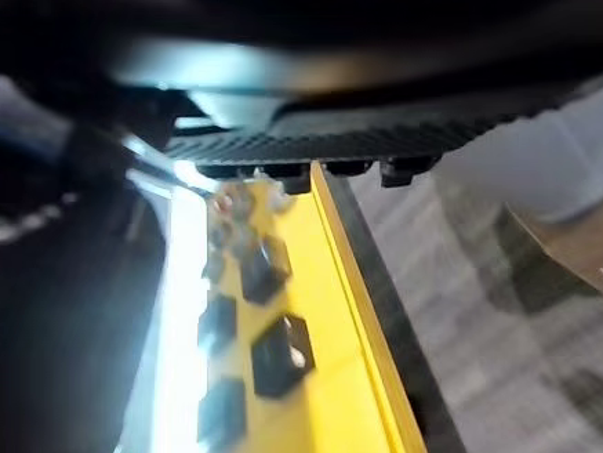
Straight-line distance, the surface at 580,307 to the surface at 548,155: 0.37 metres.
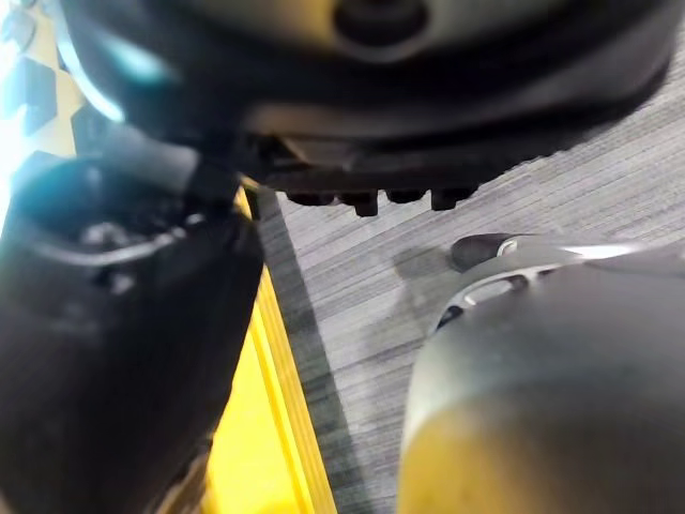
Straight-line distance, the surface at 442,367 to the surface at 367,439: 0.62 metres.
